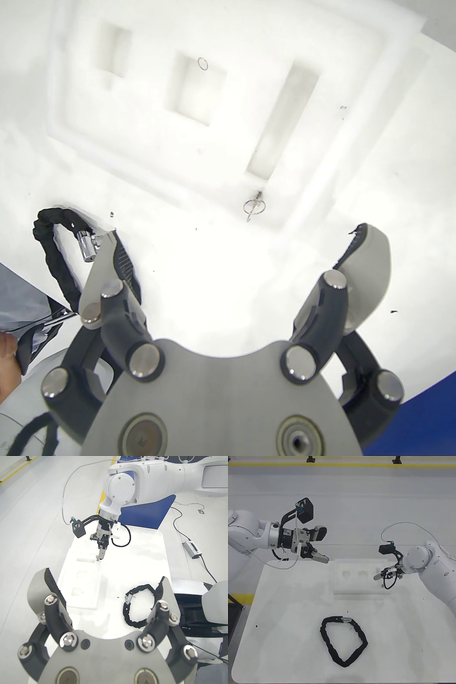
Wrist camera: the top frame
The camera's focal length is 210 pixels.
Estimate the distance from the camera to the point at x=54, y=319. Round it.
0.74 metres
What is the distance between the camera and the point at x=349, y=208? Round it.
0.21 metres
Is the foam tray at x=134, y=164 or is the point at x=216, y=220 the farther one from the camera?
the point at x=216, y=220
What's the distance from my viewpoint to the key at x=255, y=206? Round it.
0.20 metres
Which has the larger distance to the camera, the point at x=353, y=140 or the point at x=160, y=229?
the point at x=160, y=229
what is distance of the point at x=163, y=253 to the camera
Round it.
0.30 metres
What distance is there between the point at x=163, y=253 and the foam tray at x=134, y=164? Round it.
0.13 metres
